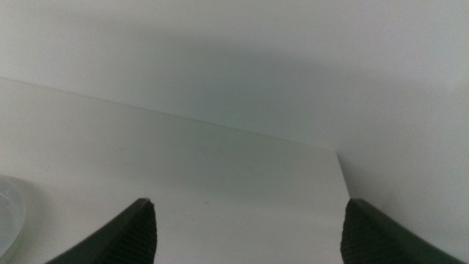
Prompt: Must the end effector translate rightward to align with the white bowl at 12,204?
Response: No

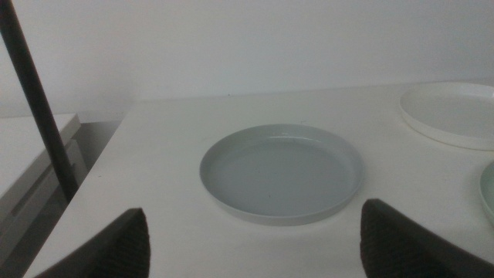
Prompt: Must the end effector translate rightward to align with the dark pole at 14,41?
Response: No

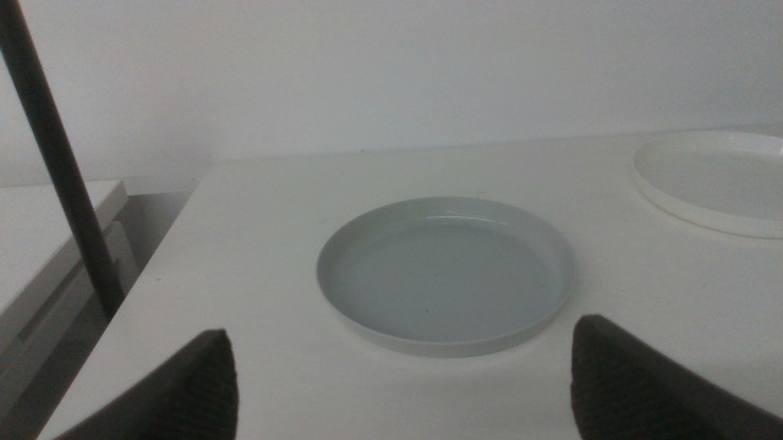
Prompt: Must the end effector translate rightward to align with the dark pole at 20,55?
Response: No

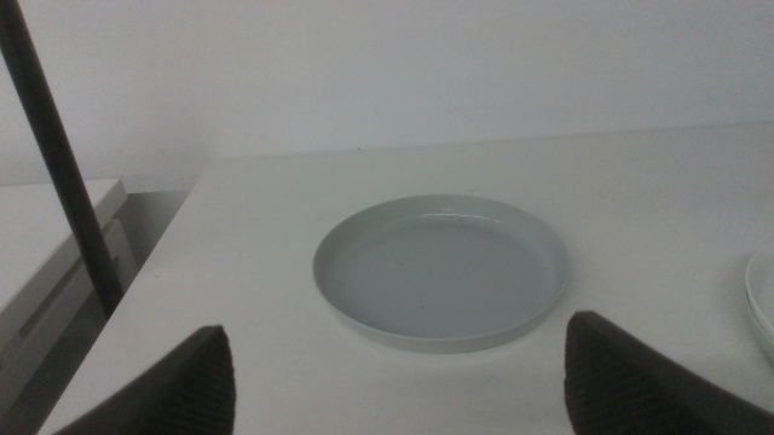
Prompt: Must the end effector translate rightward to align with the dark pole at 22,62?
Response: No

